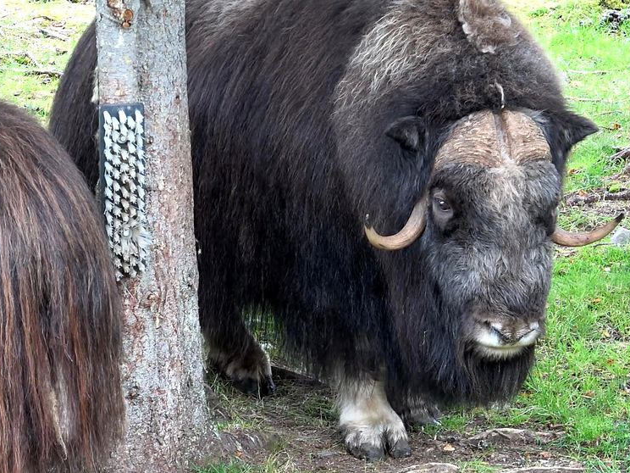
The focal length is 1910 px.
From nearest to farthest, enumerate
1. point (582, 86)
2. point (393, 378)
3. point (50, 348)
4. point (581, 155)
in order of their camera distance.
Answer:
point (50, 348) < point (393, 378) < point (581, 155) < point (582, 86)

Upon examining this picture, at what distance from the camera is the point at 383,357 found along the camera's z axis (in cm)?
712

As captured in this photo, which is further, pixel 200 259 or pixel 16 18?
pixel 16 18

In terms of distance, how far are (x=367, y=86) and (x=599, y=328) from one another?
2853 millimetres

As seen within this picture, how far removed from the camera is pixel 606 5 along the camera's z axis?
68.8ft

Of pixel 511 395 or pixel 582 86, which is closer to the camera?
pixel 511 395

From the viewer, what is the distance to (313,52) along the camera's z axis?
685 centimetres

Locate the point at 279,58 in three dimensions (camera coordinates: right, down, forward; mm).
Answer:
(-133, -658, 7038)

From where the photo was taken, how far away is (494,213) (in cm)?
576

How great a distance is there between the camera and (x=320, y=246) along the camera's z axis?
272 inches

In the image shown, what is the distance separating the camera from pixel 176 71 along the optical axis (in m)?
5.69

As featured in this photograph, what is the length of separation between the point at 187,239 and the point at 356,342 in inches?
54.6

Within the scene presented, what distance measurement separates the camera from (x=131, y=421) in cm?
587

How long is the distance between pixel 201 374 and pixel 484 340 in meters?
0.97

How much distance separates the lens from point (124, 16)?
209 inches

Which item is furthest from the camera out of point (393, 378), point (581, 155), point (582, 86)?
point (582, 86)

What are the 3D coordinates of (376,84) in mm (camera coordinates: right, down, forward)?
(207, -512, 6430)

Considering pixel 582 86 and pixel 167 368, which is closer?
pixel 167 368

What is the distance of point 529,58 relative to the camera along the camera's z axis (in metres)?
6.45

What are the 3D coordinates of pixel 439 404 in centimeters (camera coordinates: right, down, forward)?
(46, 61, 699)

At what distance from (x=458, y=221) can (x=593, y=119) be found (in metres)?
8.98

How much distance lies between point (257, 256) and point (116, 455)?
1.63 meters

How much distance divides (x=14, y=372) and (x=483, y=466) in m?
2.82
